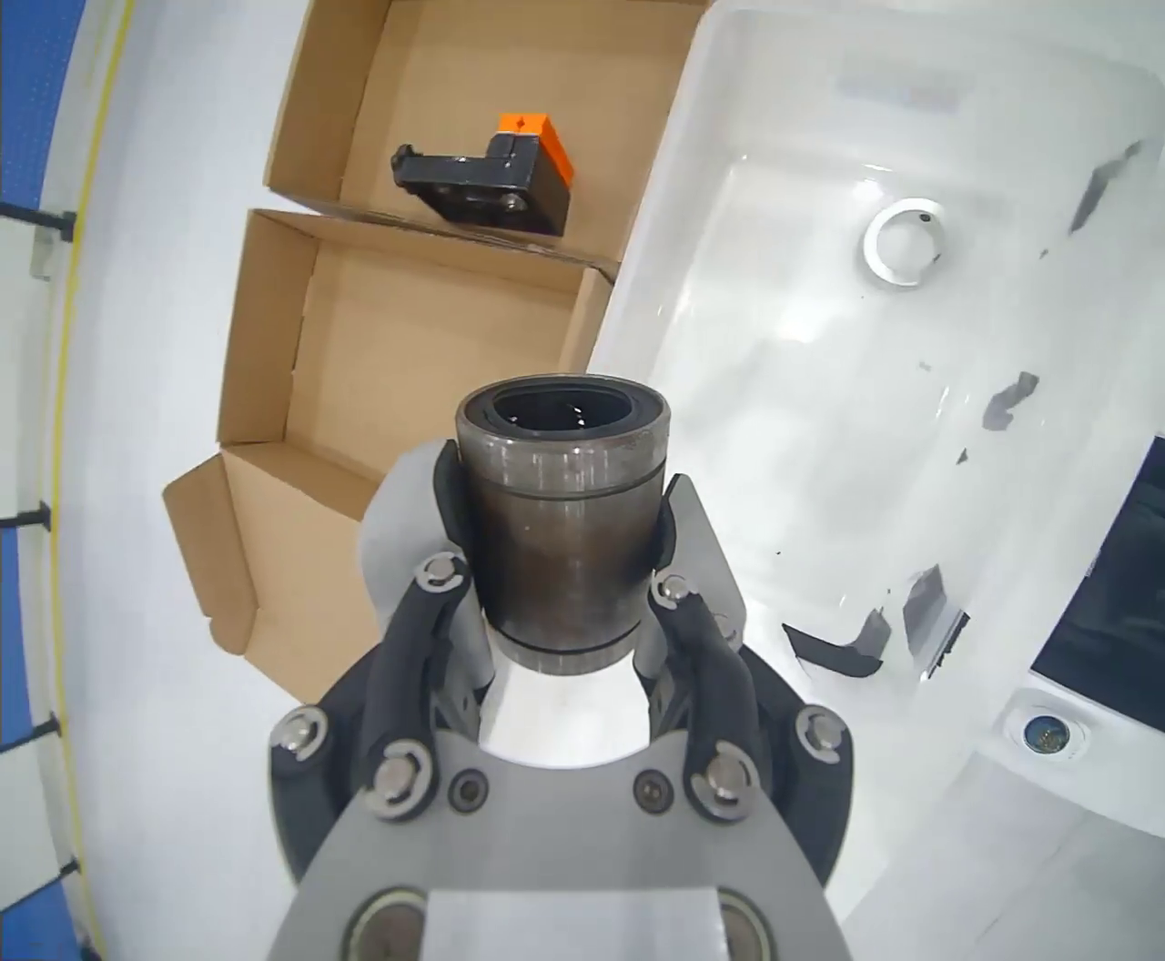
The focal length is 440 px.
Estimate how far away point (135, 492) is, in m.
1.678
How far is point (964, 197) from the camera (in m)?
0.230
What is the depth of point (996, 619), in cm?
24.7
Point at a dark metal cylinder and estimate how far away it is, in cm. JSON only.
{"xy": [561, 511], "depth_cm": 9.2}
